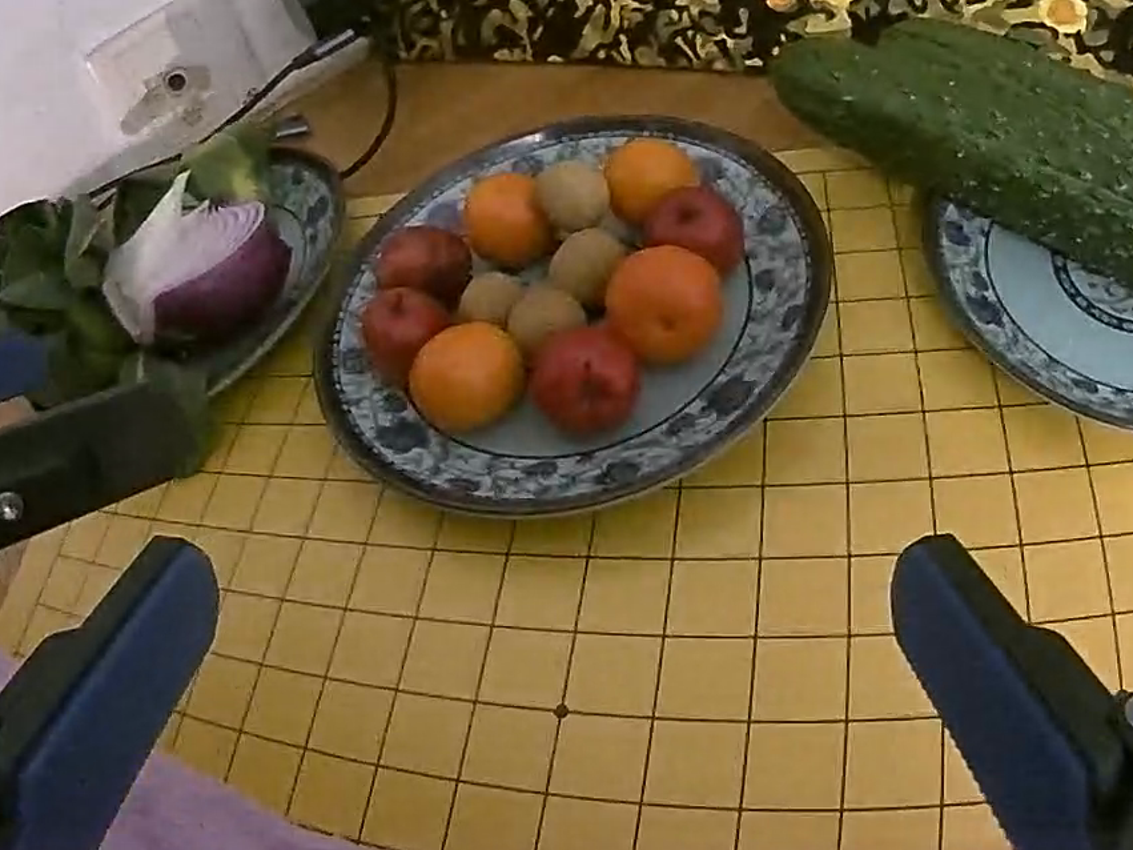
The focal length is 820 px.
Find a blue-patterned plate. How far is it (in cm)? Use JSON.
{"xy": [515, 466], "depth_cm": 24.0}
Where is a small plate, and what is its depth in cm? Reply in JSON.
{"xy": [1056, 321], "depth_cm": 22.2}
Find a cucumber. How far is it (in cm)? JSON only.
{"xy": [1048, 172], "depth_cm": 20.7}
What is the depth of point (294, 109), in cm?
47.2
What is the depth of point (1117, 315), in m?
0.22
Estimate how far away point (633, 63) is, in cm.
39.7
